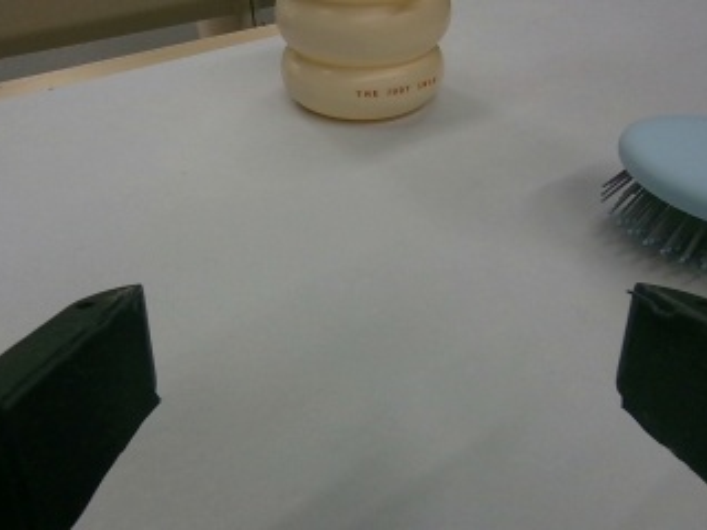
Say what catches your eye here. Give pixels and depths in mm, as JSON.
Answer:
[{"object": "cream jar", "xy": [365, 54], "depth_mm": 260}]

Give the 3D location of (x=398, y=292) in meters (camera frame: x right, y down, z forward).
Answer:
(0.018, 0.011, 0.192)

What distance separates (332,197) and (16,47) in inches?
65.03

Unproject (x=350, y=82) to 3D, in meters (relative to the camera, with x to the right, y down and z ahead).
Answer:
(-0.002, -0.103, 0.271)

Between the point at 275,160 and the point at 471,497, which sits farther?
the point at 275,160

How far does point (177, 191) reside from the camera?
0.794 ft

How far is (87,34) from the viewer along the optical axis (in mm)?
1505

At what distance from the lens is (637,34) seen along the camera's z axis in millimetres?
404

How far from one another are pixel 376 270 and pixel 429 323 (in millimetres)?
34

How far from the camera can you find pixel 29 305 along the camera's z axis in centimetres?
18.4

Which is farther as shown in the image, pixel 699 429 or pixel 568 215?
pixel 568 215

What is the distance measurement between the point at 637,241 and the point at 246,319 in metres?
0.174

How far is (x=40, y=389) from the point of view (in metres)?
0.063

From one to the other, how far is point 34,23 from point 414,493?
5.843 ft

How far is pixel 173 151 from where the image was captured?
270mm

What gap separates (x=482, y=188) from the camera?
0.244 m

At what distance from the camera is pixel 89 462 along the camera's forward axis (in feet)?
0.235

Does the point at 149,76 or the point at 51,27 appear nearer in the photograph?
the point at 149,76
